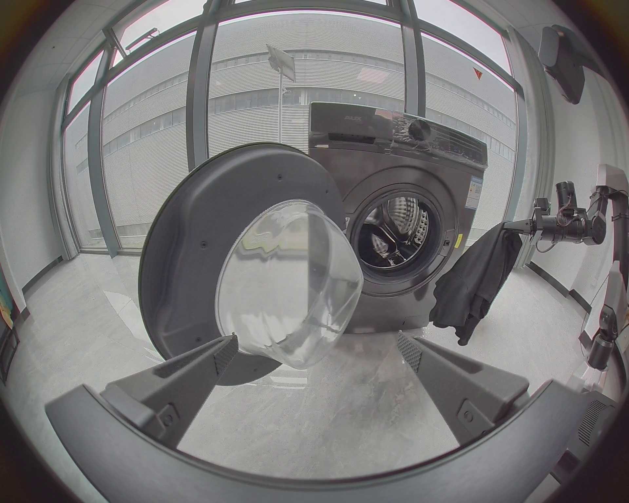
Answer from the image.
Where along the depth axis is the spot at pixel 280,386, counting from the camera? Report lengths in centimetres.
50.0 cm

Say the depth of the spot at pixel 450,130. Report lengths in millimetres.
344 mm

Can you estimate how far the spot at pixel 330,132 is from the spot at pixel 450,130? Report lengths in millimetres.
363 mm

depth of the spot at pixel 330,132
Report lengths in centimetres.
36.6 cm

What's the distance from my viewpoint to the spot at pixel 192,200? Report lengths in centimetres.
13.8 cm

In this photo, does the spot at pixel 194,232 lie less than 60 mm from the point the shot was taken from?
No

